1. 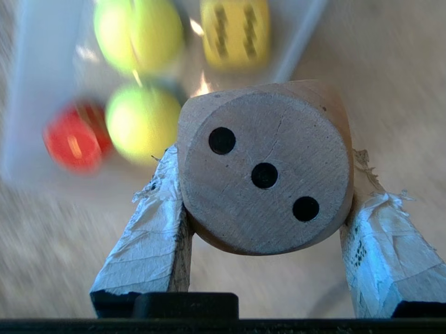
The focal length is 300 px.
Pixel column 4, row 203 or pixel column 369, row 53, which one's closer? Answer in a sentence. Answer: Looking at pixel column 369, row 53 and pixel column 4, row 203, the camera sits closer to pixel column 369, row 53.
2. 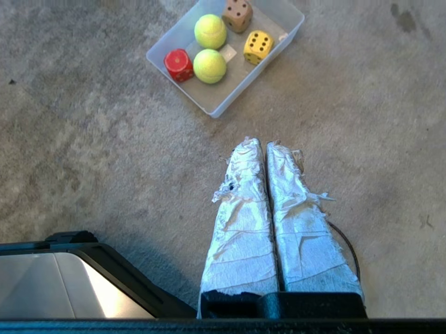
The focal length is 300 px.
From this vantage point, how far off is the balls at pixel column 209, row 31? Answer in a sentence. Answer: The scene depth at the balls at pixel column 209, row 31 is 59.3 centimetres.
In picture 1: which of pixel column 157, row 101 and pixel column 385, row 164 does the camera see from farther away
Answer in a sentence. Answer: For pixel column 157, row 101 versus pixel column 385, row 164, the deeper object is pixel column 385, row 164.
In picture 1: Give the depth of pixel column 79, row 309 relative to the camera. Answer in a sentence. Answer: The z-distance from the camera to pixel column 79, row 309 is 43.0 centimetres.
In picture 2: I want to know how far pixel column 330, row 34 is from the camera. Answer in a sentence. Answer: Relative to the camera, pixel column 330, row 34 sits at a depth of 63.3 centimetres.
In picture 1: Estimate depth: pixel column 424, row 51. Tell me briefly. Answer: Pixel column 424, row 51 sits 28.5 centimetres from the camera.
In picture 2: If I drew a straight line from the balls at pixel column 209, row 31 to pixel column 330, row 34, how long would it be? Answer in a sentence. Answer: The direct distance between the balls at pixel column 209, row 31 and pixel column 330, row 34 works out to 26.1 centimetres.
